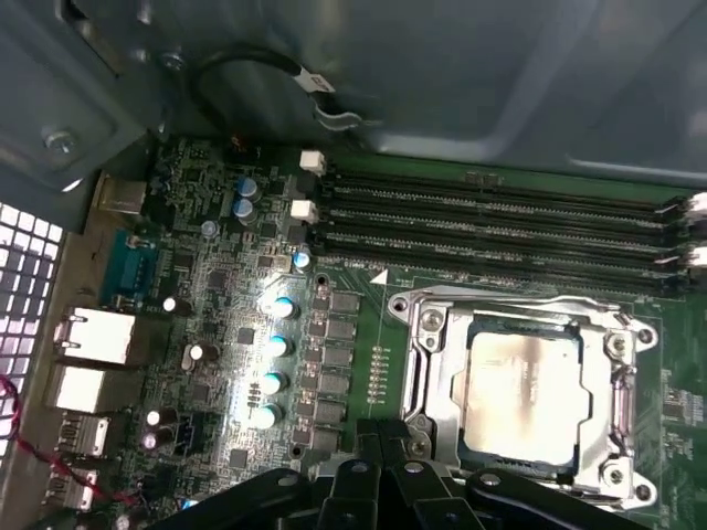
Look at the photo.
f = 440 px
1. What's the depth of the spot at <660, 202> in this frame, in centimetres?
17.5 centimetres
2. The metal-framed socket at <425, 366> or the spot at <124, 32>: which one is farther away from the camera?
the metal-framed socket at <425, 366>
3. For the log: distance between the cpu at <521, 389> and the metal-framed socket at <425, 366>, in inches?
1.4 inches
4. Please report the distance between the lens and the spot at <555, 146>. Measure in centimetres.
16.7 centimetres
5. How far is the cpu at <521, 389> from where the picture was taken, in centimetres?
15.9 centimetres
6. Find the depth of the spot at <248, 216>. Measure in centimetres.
18.0 centimetres
